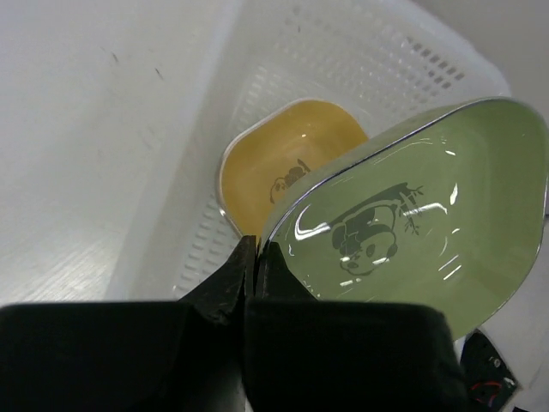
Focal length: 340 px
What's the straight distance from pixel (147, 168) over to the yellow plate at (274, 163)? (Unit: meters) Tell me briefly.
The Euclidean distance from pixel (147, 168) to the yellow plate at (274, 163) measures 0.110 m.
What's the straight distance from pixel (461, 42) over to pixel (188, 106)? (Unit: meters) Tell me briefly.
The Euclidean distance from pixel (461, 42) to pixel (188, 106) measures 0.240 m.
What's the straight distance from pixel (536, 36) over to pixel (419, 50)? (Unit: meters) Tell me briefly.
The Euclidean distance from pixel (536, 36) to pixel (419, 50) measures 0.168 m.
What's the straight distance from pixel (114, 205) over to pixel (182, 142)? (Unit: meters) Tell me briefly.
The Euclidean distance from pixel (114, 205) to pixel (182, 142) measures 0.079 m.
